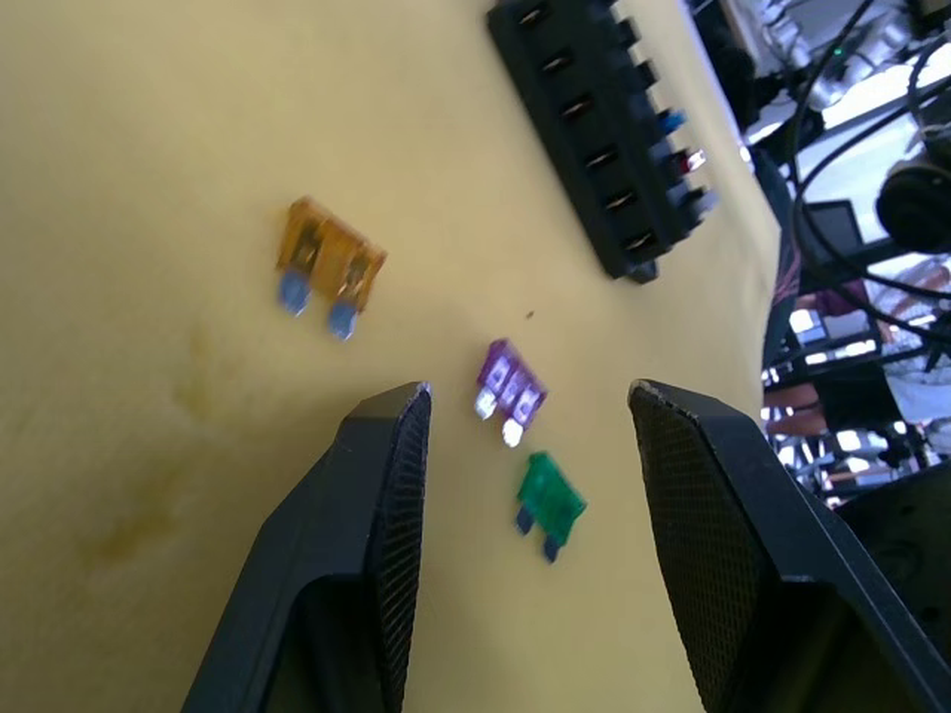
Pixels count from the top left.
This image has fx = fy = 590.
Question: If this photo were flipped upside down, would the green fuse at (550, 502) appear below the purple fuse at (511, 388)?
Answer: no

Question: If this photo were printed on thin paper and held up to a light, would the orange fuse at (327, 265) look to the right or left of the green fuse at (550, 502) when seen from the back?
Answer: right

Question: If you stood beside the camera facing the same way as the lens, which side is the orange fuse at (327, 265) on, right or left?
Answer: left

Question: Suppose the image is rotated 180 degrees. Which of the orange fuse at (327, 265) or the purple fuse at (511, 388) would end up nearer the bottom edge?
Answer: the orange fuse

